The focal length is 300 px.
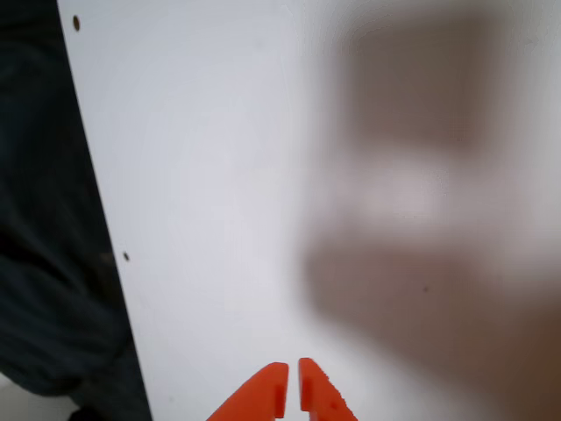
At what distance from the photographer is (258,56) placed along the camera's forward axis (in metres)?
0.12

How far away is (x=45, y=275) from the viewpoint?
38.8cm

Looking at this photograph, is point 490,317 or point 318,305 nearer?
point 490,317

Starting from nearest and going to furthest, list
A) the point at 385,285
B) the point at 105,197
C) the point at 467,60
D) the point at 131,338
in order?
the point at 467,60
the point at 385,285
the point at 105,197
the point at 131,338

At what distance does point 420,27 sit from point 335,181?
0.05m

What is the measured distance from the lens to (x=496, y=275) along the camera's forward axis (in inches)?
3.78

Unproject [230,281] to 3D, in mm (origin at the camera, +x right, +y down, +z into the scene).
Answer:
(-28, 38, 174)

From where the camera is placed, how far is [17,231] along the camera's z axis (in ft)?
1.18

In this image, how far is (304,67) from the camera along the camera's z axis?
0.349 feet

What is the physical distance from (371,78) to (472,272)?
71mm

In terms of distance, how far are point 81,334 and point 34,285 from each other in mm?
106

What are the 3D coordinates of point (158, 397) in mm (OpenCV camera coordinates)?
(-125, 189, 316)

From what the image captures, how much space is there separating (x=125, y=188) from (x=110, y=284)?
24.7 cm

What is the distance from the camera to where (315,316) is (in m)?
0.14

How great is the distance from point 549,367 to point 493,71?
95 millimetres

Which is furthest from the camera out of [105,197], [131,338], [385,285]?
[131,338]

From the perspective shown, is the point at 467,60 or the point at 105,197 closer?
the point at 467,60

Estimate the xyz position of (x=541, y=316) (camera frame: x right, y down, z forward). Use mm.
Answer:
(81, 31, 93)

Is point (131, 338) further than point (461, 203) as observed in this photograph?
Yes

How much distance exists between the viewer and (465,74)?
8.3 centimetres

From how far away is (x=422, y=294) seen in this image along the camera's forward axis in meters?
0.11

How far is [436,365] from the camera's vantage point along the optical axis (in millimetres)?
118

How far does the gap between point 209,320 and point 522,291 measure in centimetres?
17.0
